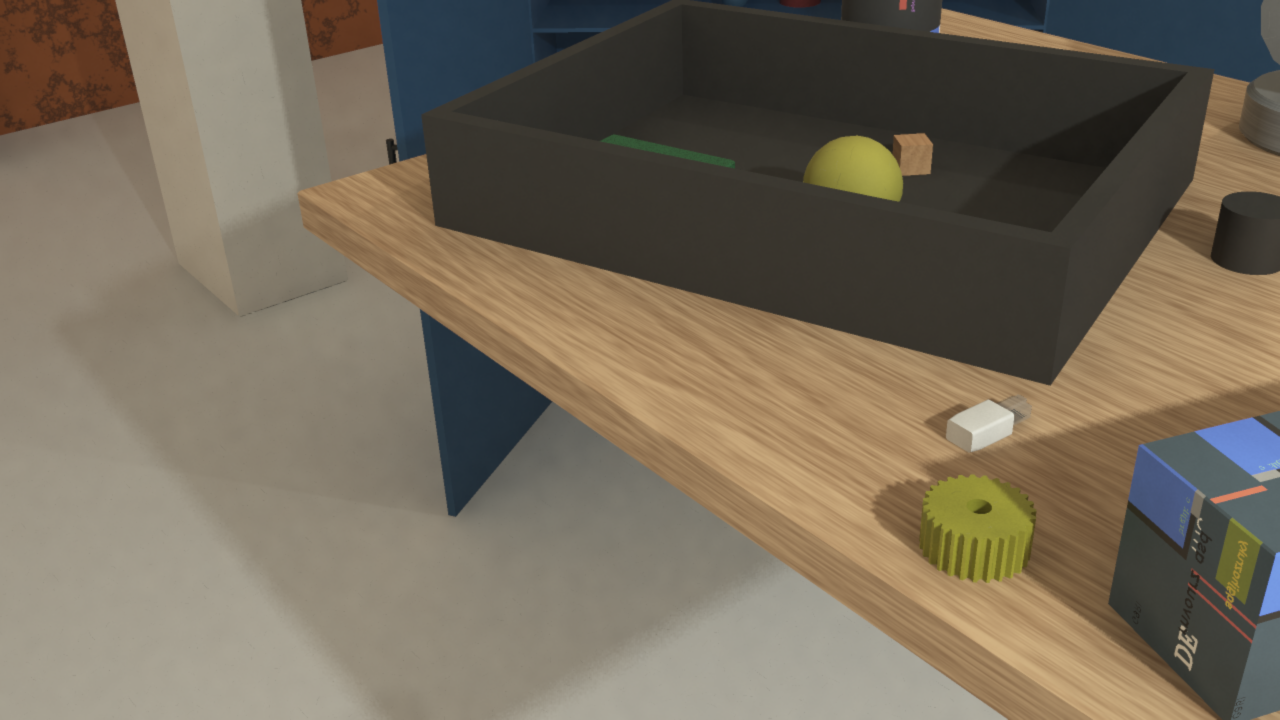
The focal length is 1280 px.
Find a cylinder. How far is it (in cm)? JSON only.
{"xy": [1248, 233], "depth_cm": 71.9}
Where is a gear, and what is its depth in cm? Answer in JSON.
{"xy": [977, 528], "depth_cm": 50.6}
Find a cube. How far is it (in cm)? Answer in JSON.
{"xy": [913, 153], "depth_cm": 85.8}
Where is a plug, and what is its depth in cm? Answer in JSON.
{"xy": [987, 422], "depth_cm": 58.6}
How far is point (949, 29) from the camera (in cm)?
116.4
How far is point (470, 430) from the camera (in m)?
2.04
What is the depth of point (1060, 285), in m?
0.61
